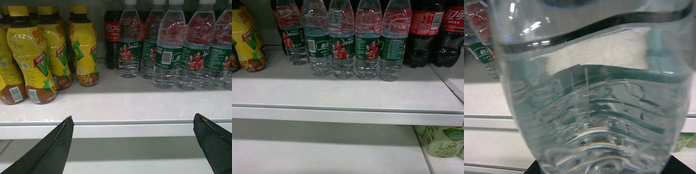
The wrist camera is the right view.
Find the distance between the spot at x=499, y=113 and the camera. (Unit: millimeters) 318 millimeters
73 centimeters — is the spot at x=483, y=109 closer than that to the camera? Yes
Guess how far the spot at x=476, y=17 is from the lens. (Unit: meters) 0.278 meters
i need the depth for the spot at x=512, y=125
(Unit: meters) 0.315 meters
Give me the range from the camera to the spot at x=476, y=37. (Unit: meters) 0.326 meters
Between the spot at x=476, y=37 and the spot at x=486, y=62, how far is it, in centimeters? 6.7 centimeters
